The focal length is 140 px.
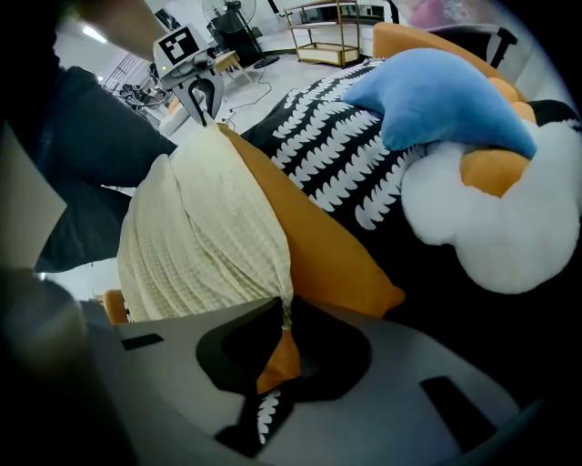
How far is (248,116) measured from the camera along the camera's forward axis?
964 mm
